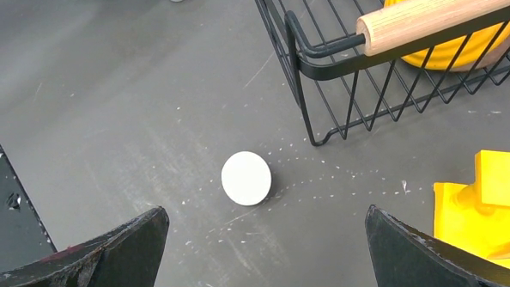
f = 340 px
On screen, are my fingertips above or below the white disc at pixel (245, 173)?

below

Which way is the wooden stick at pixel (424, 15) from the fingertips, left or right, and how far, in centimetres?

7.1 cm right

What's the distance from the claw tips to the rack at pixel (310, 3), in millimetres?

338 mm

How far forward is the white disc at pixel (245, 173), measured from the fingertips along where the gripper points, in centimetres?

13.1 cm

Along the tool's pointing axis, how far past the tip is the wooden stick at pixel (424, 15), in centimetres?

7.0 cm

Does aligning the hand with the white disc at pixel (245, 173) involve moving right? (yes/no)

no

